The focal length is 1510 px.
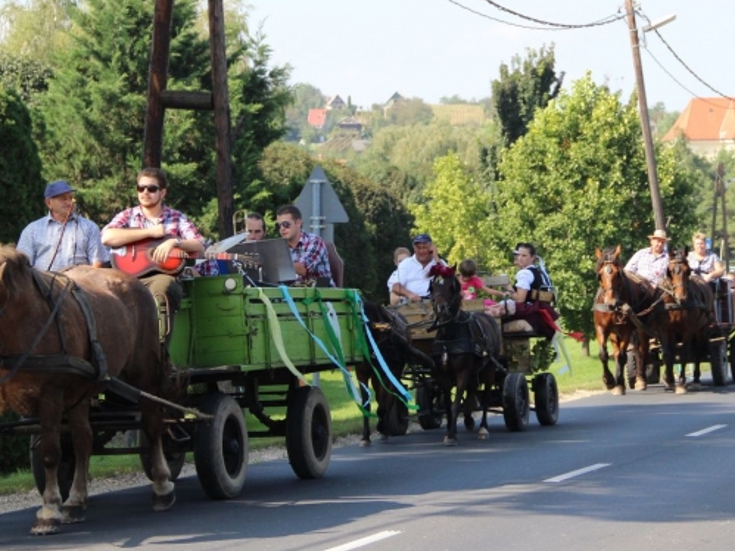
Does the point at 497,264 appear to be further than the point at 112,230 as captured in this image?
Yes

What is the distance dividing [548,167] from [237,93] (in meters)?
12.1

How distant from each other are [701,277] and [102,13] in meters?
16.6

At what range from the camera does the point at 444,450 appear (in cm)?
1536

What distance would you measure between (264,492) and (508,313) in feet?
20.8

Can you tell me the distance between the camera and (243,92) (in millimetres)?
35346

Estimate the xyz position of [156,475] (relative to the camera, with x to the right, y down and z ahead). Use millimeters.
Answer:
(-1534, 1454, 11030)

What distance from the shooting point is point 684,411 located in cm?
1945

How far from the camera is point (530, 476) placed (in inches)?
497

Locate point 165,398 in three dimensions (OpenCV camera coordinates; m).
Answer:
(-1.47, 0.90, 11.07)

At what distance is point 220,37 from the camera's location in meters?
17.7

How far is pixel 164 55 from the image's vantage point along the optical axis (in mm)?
17513

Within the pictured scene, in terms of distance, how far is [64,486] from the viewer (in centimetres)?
1186

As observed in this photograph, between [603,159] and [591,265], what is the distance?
335cm

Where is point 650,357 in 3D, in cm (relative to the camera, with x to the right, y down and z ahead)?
(450, 130, 2393)

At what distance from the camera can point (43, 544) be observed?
377 inches

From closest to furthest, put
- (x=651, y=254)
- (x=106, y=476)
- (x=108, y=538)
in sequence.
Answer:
1. (x=108, y=538)
2. (x=106, y=476)
3. (x=651, y=254)

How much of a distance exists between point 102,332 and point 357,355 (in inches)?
152

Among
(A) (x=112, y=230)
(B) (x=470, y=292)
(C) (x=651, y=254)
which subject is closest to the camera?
(A) (x=112, y=230)

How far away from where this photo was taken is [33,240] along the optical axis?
1166 cm

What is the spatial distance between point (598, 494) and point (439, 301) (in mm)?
4736

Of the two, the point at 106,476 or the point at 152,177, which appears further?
the point at 106,476

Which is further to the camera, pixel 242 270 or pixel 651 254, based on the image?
pixel 651 254
